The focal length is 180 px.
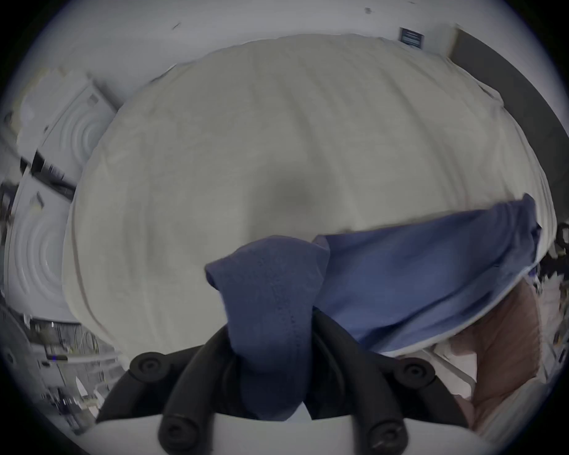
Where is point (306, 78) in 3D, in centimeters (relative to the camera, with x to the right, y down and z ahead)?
(4.9, -34.5, 30.5)

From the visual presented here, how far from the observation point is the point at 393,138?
0.224 meters

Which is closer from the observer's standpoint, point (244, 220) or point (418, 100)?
point (244, 220)

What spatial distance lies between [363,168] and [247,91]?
1.048 feet

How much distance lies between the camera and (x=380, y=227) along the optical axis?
189 millimetres

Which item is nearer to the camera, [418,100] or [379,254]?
[379,254]

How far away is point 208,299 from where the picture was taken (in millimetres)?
198

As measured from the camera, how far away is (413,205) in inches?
7.53

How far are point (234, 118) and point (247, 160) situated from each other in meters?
0.122

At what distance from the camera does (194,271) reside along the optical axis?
210 mm

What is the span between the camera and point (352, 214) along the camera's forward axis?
7.84 inches

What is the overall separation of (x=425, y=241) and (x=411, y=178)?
94 millimetres

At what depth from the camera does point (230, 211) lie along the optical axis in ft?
0.739

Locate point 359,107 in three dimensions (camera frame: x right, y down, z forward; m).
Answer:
(0.137, -0.219, 0.252)

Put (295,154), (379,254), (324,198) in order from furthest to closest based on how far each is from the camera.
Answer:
1. (295,154)
2. (324,198)
3. (379,254)

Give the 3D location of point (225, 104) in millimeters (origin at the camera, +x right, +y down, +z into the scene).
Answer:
(-132, -271, 310)

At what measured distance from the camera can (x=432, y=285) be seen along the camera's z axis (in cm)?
15.3

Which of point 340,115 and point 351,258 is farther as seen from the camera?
point 340,115

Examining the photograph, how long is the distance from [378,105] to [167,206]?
0.424m

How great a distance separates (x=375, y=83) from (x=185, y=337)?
606 mm

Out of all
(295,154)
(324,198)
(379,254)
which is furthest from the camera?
(295,154)

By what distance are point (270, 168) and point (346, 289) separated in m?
0.184

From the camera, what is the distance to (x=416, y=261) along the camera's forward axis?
0.167m
